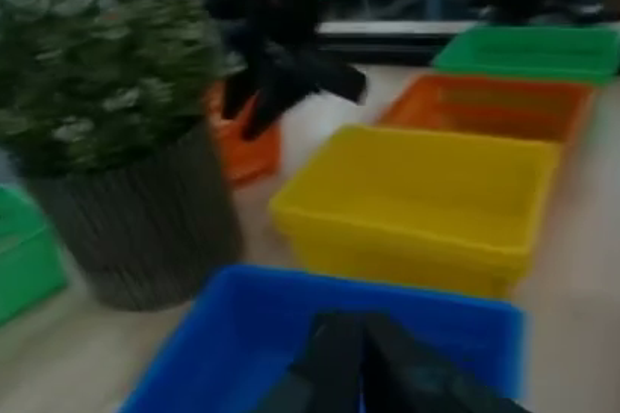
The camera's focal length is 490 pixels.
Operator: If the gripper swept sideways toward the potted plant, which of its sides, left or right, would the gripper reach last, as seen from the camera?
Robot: left
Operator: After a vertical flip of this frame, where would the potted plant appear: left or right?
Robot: left
